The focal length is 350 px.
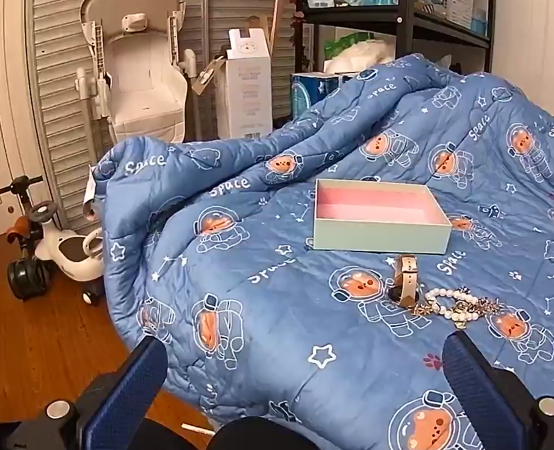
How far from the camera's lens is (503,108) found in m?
0.597

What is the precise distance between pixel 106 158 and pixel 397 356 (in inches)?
22.11

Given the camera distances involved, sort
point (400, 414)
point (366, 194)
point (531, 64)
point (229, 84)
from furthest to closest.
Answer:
point (531, 64)
point (229, 84)
point (366, 194)
point (400, 414)

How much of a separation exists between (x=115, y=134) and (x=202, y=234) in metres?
1.001

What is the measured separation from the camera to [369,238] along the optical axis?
0.466 m

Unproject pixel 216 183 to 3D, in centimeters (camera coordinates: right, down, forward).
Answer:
(-10.7, -7.2, 59.7)

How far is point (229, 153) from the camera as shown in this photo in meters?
0.603

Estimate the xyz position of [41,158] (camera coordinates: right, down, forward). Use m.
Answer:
(-1.097, -0.312, 1.307)

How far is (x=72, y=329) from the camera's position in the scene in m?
1.097

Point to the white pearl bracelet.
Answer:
[447,303]

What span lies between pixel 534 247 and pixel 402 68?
1.743ft

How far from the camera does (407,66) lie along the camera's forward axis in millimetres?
772

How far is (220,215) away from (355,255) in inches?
8.52

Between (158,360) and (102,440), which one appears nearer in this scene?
(102,440)

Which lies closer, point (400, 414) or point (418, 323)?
point (400, 414)

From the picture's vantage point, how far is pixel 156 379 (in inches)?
3.90

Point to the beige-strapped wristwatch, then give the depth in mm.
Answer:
[405,279], 367 mm

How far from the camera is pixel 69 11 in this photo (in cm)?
109.4

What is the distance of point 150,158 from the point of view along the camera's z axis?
527 millimetres
